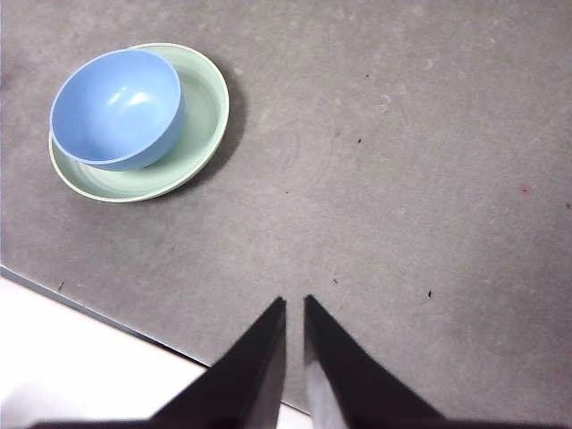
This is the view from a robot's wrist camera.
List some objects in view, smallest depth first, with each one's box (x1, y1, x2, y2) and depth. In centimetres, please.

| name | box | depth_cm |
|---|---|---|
| blue bowl | [50, 49, 185, 171] | 45.1 |
| light green plate | [49, 43, 229, 203] | 45.3 |

